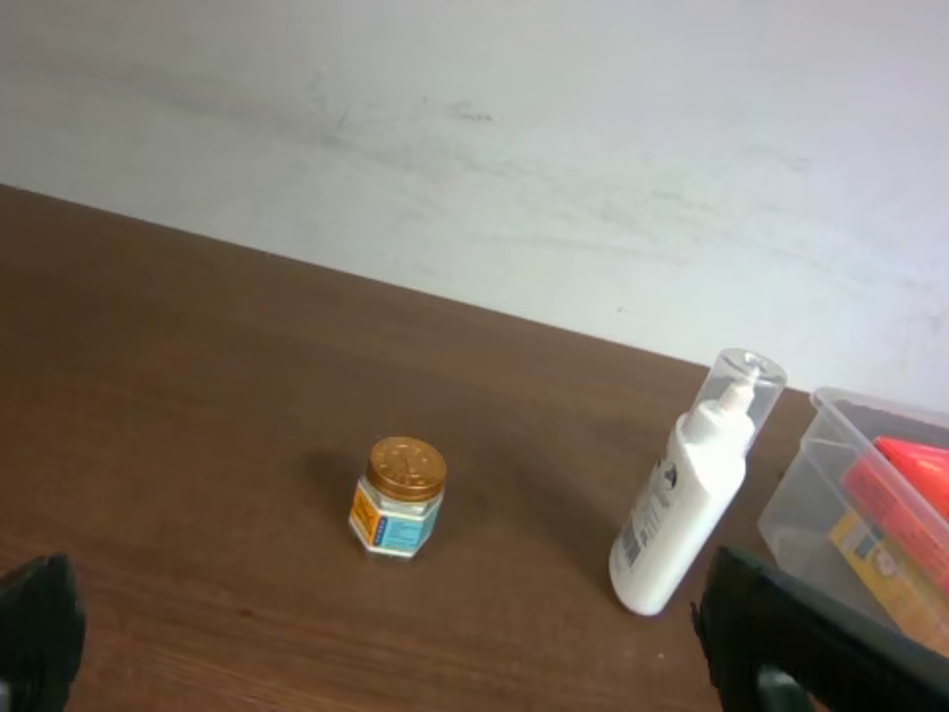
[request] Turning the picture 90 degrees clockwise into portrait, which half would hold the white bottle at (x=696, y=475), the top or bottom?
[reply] bottom
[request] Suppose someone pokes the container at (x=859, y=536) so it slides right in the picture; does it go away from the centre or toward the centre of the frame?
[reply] away from the centre
